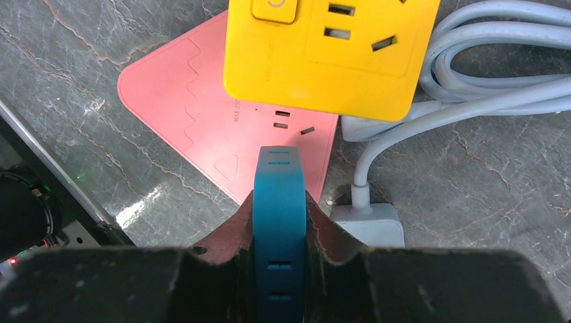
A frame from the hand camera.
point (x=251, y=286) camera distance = 93mm
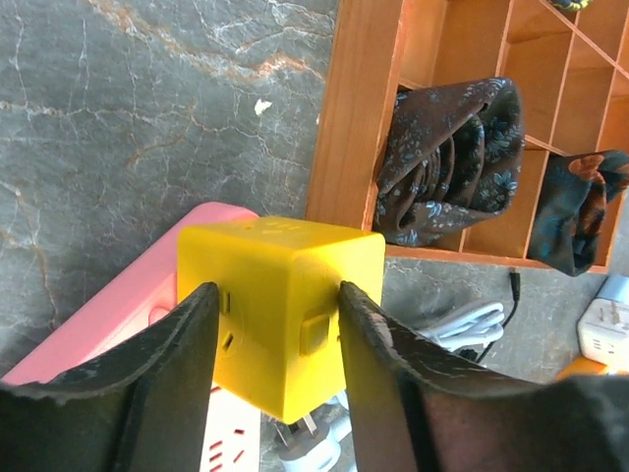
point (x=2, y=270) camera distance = 159mm
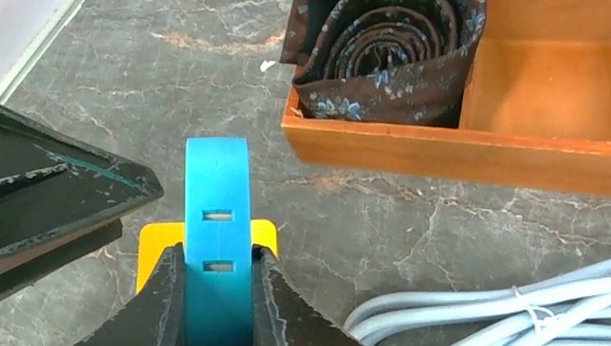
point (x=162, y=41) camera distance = 391mm
